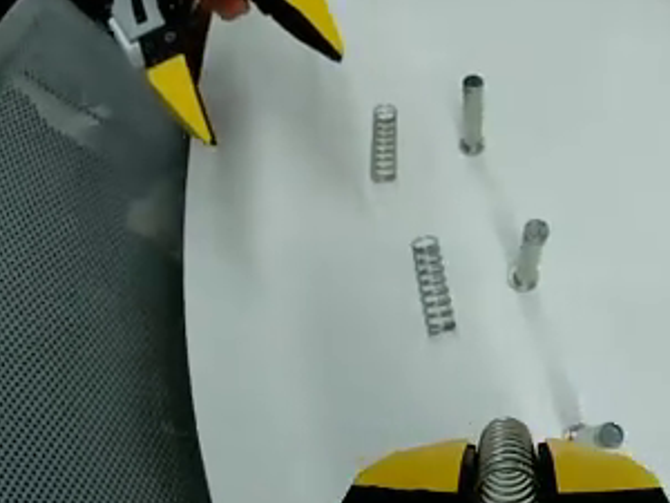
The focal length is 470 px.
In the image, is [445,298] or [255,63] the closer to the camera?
[445,298]

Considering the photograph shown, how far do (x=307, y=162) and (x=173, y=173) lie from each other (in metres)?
0.120

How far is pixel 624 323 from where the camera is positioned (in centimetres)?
21.5

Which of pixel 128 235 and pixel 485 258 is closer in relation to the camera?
pixel 485 258

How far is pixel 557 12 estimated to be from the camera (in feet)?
1.075

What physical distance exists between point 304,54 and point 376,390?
26.4cm

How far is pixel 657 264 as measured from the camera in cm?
22.2

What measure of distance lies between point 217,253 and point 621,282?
0.799 ft

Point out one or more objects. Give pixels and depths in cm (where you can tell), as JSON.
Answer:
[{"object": "grey mesh chair", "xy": [50, 383]}, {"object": "pin", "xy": [604, 434], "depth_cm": 15.1}]

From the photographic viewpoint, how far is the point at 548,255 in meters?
0.242

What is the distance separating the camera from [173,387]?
29.5 cm

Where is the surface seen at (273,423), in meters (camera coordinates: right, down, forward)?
(-0.037, 0.091, 0.244)

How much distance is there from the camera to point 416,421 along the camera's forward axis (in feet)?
0.738

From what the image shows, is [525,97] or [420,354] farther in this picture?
[525,97]

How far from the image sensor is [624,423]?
19.3cm

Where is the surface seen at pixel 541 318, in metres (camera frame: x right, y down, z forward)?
(0.107, 0.036, 0.229)

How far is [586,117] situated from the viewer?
0.276 meters

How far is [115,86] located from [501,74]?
0.948ft
